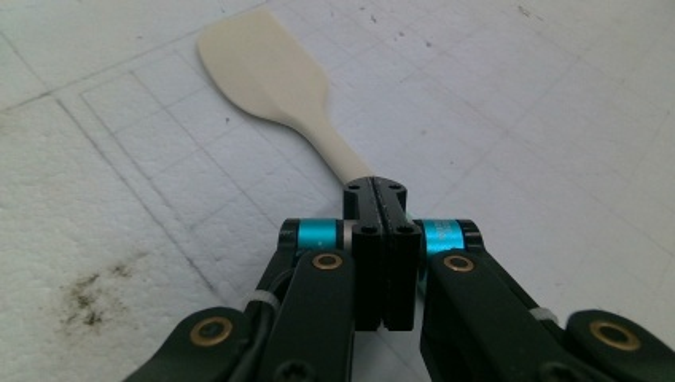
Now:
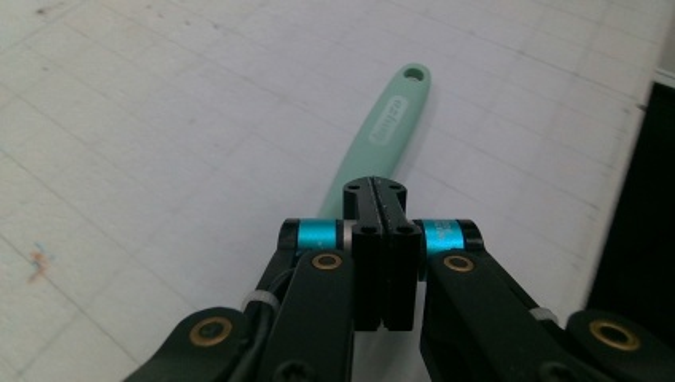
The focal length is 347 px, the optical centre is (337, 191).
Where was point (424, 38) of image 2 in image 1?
[625, 107]
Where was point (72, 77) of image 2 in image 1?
[299, 58]
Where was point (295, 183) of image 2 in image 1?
[531, 219]
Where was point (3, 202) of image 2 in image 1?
[250, 168]
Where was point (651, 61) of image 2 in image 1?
out of view
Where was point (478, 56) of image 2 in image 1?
out of view
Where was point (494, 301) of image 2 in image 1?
on the gripper
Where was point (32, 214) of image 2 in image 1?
[280, 187]
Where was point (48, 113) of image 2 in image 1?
[281, 88]
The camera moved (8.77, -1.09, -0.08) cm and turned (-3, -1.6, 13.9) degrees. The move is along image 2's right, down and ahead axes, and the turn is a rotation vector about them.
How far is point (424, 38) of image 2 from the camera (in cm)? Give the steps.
In image 1: (625, 107)
Lens distortion: small
Corrected for the turn = (625, 107) rotated by (3, 1.6, -13.9) degrees = (615, 14)
Parallax in x = 615 - 424 = 191 px
Pixels from centre = 615 - 337 = 278 px
Depth = (focal length * move right - pixels from centre * move ahead) / parallax = (347 * 8.77 - 278 * (-0.08)) / 191 = (3043.19 - (-22.24)) / 191 = 3065.43 / 191 = 16.0 cm
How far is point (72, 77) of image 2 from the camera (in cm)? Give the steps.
In image 1: (299, 58)
Lens distortion: small
Corrected for the turn = (299, 58) rotated by (3, 1.6, -13.9) degrees = (274, 50)
Parallax in x = 274 - 72 = 202 px
Pixels from centre = 274 - 337 = -63 px
Depth = (focal length * move right - pixels from centre * move ahead) / parallax = (347 * 8.77 - (-63) * (-0.08)) / 202 = (3043.19 - 5.04) / 202 = 3038.15 / 202 = 15.0 cm
